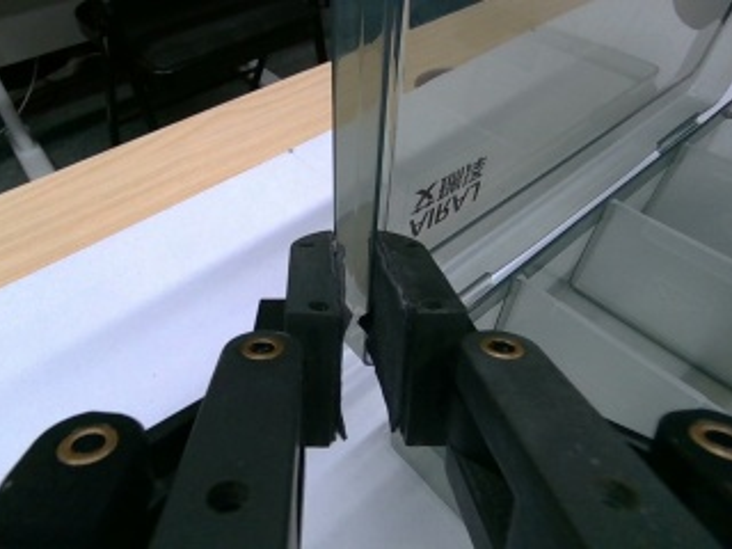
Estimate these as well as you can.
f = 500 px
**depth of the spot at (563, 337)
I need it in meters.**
0.139 meters

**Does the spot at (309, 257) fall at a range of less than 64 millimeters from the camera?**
no

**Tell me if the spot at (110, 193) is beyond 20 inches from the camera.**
no

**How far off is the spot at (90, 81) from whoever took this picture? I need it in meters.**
1.576 meters

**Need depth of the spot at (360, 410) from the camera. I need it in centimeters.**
15.7 centimeters

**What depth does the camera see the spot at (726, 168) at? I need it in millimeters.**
180 millimeters

